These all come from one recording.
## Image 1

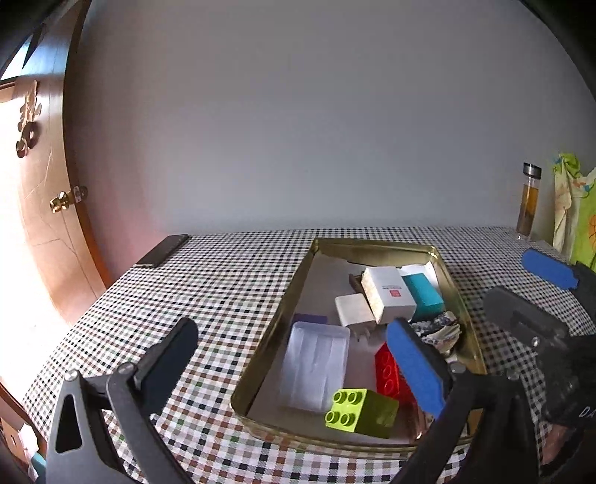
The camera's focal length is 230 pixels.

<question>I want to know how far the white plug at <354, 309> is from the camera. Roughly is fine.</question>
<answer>Looks like 242 millimetres.</answer>
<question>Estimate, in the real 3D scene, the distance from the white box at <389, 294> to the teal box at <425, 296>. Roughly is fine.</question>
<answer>I get 50 millimetres.</answer>
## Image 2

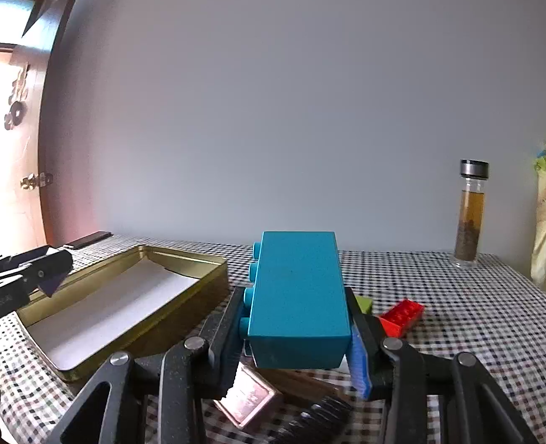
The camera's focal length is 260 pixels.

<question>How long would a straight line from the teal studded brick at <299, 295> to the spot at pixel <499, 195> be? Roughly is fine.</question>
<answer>The distance is about 631 millimetres.</answer>
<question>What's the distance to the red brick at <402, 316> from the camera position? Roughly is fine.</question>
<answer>The red brick at <402, 316> sits about 258 millimetres away.</answer>
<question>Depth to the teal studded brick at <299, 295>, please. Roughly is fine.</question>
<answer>About 100 millimetres.</answer>
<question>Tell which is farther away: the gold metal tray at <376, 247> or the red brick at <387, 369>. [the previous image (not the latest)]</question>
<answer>It would be the gold metal tray.</answer>
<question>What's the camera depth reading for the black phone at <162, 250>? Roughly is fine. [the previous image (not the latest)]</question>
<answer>About 488 millimetres from the camera.</answer>
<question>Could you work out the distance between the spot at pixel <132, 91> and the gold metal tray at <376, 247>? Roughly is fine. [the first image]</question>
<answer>The distance is about 768 millimetres.</answer>
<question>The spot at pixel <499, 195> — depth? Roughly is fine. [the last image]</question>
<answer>Roughly 436 millimetres.</answer>
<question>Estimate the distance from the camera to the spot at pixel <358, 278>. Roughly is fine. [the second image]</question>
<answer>Roughly 415 millimetres from the viewpoint.</answer>
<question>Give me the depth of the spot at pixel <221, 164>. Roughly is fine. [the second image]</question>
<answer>Estimated at 605 millimetres.</answer>
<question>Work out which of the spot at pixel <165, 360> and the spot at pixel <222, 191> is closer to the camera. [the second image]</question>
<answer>The spot at pixel <165, 360> is closer to the camera.</answer>
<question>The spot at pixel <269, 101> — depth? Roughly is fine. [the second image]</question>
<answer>About 545 millimetres.</answer>
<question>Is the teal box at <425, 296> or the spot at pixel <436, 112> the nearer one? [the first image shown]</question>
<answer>That's the teal box at <425, 296>.</answer>
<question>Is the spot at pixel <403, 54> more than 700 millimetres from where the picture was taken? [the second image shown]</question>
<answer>No.</answer>
